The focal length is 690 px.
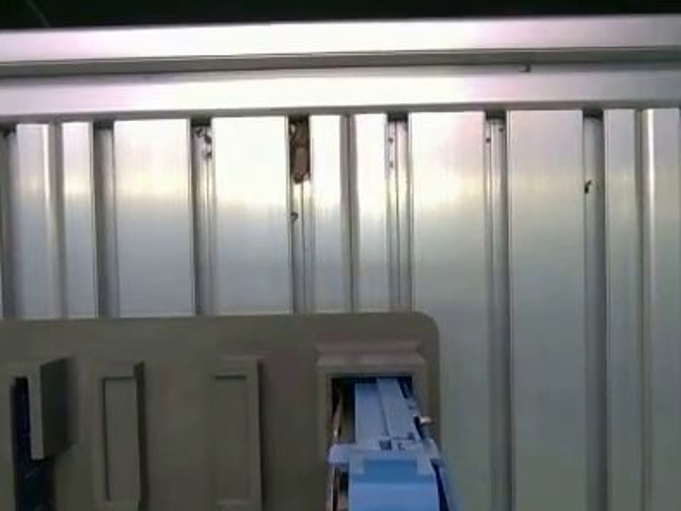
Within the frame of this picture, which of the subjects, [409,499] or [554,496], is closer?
[409,499]

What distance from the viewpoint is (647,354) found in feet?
0.910

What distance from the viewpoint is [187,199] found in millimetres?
280

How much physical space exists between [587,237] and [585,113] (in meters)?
0.051

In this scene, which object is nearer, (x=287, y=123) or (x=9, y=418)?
(x=9, y=418)

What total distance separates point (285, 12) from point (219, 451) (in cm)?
96.4

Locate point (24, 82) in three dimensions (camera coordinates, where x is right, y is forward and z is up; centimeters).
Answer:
(-12.8, 28.2, 7.0)

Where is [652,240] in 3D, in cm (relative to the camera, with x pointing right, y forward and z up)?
(12.8, 27.8, 0.6)

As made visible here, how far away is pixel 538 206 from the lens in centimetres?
27.8

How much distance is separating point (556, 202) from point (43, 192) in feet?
0.684

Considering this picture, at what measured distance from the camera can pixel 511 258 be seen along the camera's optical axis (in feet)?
0.912

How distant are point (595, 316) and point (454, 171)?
84mm

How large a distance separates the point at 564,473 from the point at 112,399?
7.23 inches

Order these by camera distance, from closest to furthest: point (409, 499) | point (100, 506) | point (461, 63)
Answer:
point (409, 499), point (100, 506), point (461, 63)

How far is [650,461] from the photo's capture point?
0.277m

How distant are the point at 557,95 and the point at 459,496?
167 millimetres

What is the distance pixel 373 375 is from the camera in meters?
0.236

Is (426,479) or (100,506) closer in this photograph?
(426,479)

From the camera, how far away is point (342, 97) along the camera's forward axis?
0.917 ft

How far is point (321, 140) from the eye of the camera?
0.918ft

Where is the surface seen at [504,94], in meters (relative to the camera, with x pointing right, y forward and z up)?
(0.066, 0.279, 0.065)

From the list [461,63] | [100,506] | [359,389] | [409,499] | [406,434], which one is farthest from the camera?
[461,63]

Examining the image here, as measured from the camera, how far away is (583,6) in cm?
109.4
